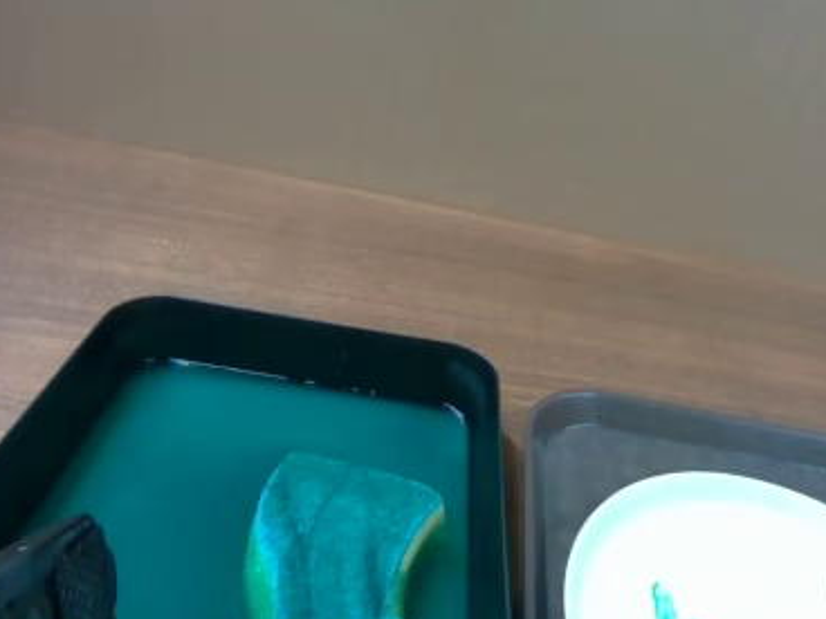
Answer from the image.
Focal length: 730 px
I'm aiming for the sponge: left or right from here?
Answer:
Looks like left.
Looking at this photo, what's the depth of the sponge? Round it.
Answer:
Maybe 27 cm.
